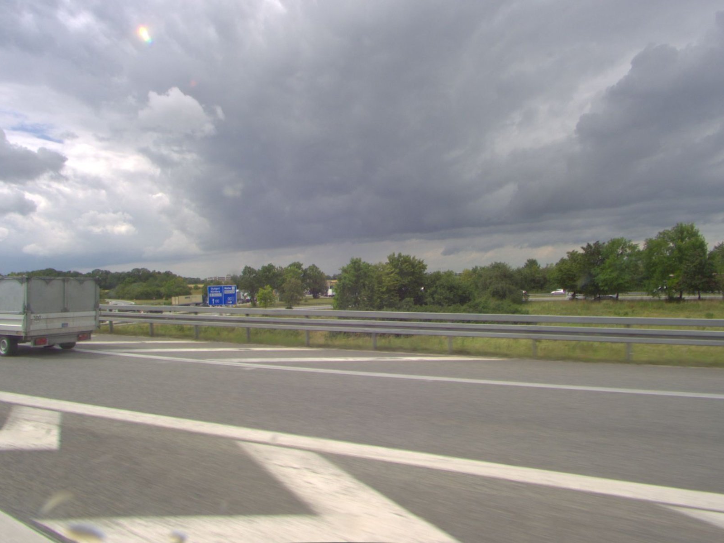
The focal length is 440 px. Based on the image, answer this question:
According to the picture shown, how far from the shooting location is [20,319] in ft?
30.8

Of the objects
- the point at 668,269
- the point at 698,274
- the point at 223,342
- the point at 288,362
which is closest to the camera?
the point at 288,362

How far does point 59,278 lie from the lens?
31.3ft

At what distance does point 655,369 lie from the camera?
9231 mm

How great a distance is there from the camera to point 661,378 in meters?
8.05

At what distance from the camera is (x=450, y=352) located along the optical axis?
447 inches

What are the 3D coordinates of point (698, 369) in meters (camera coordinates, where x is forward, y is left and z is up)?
(9.81, -7.15, -2.00)

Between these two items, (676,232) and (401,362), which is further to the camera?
(676,232)

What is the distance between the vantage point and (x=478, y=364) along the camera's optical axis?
9.51m

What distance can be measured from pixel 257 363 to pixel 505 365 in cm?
514

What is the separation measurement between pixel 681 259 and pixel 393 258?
5301 centimetres

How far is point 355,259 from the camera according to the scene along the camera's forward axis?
208 ft

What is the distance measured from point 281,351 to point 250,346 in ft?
4.12

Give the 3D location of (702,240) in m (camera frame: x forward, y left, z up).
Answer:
(79.49, -58.40, 5.13)

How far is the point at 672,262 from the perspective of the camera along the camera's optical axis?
264ft

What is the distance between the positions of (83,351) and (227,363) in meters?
4.38

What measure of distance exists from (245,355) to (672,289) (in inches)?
3572

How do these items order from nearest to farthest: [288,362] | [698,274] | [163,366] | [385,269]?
[163,366] < [288,362] < [385,269] < [698,274]

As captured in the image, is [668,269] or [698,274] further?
[668,269]

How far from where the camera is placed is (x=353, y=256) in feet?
207

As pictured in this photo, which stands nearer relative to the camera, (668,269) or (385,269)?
(385,269)

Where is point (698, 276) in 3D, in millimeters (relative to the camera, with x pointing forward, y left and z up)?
(76436, -55562, -865)

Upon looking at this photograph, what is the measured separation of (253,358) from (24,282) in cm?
527
